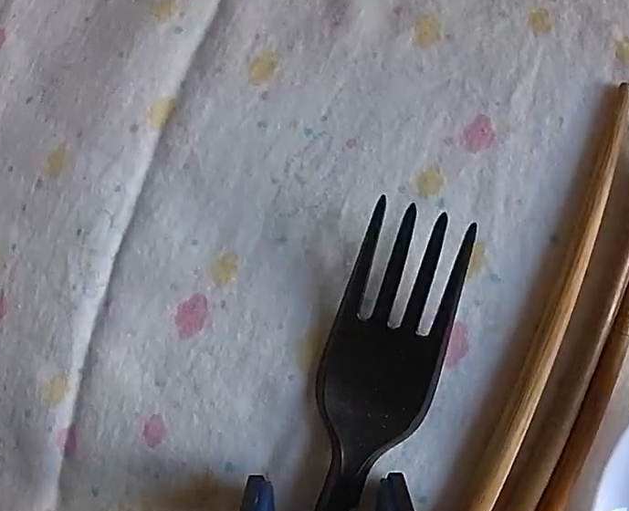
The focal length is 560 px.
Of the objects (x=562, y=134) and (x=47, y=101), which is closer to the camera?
(x=562, y=134)

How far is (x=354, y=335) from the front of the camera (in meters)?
0.123

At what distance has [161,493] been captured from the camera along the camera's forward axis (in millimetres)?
129

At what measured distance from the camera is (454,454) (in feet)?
0.395

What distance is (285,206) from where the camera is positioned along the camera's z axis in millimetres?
132

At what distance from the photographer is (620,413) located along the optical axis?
0.379 ft

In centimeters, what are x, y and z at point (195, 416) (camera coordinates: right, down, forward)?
(-2.9, 3.8, 12.9)

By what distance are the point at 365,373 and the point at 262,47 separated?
8.4 centimetres

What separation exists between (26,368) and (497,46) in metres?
0.148

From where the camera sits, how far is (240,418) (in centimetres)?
12.8

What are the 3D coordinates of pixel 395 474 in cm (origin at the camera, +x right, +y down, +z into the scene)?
(1.8, 4.6, 11.3)

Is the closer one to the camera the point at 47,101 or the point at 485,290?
the point at 485,290

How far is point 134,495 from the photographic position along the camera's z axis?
13.0cm

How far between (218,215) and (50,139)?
0.184 feet

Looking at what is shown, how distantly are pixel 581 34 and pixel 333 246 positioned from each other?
85 mm

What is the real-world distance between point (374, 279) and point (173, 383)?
2.13 inches

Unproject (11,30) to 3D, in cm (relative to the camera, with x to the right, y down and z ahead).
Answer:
(-9.4, -7.6, 15.0)

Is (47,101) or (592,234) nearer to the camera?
(592,234)

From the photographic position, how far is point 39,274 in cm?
13.9

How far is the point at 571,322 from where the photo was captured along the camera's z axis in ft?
0.390

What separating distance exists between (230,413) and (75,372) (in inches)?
1.72
